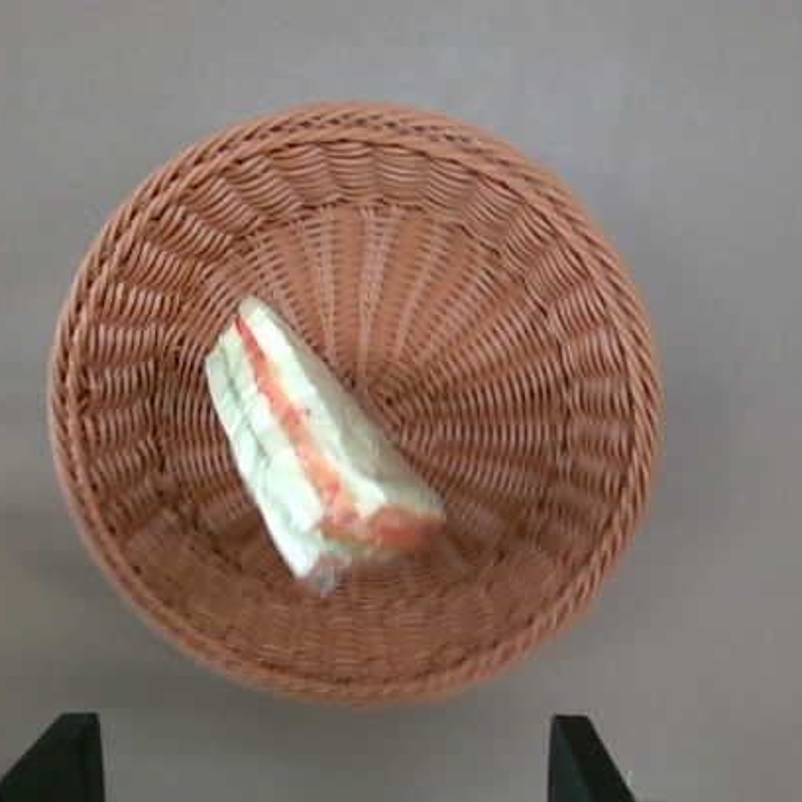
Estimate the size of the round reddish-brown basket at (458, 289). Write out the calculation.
Physical span: about 28.9 cm
Opposite edges: (56, 343), (654, 462)
Span in the image = sqrt((654 - 56)^2 + (462 - 343)^2) = 610 px
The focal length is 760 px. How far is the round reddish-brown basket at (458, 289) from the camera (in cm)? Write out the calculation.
Distance = focal length * physical span / span in the image = 760 * 28.9 / 610 = 36.0 cm
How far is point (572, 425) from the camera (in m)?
0.403
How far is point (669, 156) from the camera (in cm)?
37.6
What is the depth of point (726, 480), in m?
0.427
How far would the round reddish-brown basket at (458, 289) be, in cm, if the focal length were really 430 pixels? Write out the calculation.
Distance = focal length * physical span / span in the image = 430 * 28.9 / 610 = 20.4 cm
